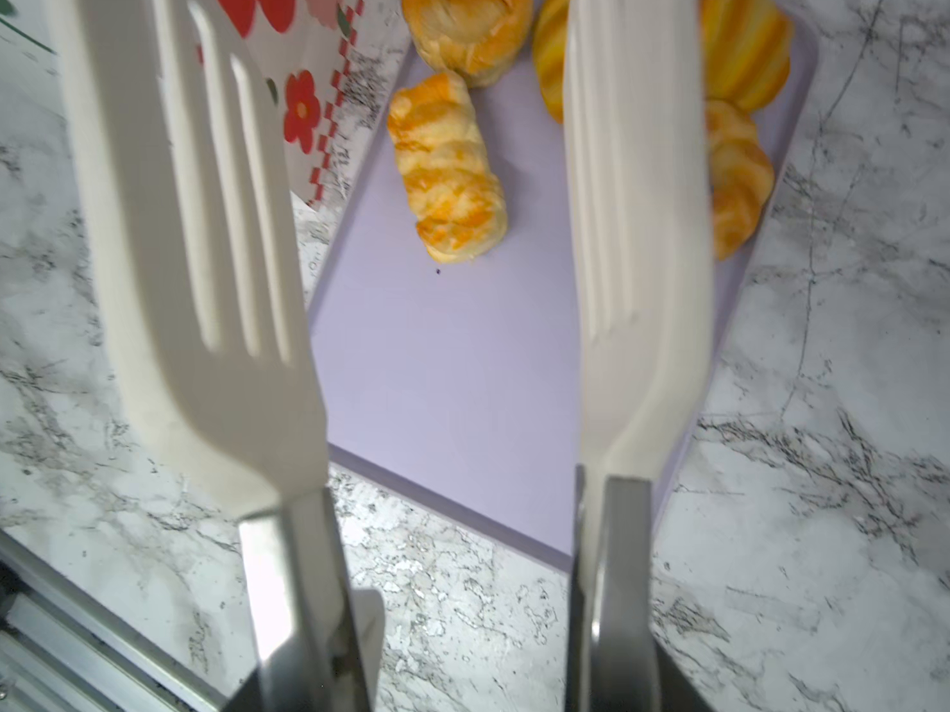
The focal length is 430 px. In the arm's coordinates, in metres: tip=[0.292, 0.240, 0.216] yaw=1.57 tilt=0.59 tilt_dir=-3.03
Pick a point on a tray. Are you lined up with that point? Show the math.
Tray: pixel (446, 381)
Where the gripper would land: (497, 471)
Error right in the picture ≈ -0.036 m
Error up in the picture ≈ 0.057 m
Picture right, in the arm's axes = (cos(yaw), sin(yaw)) = (cos(1.57), sin(1.57)) = (0.001, 1.000)
Picture up, in the arm's axes = (-sin(yaw), cos(yaw)) = (-1.000, 0.001)
Move = error right × picture right + error up × picture up = -0.036 × (0.001, 1.000) + 0.057 × (-1.000, 0.001) = (-0.057, -0.036) m
Goal = tip + move = (0.292, 0.240) + (-0.057, -0.036) = (0.235, 0.204) m
Distance to move = √((-0.057)² + (-0.036)²) = 0.067 m
Lined up (within 0.02 m)? 0.067 ≥ 0.02, so no
